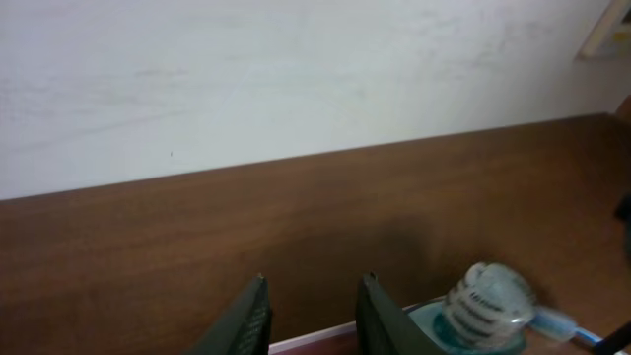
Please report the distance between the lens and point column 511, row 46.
about 0.501 meters
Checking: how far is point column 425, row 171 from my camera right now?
about 0.502 meters
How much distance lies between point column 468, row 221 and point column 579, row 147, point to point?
about 0.358 meters
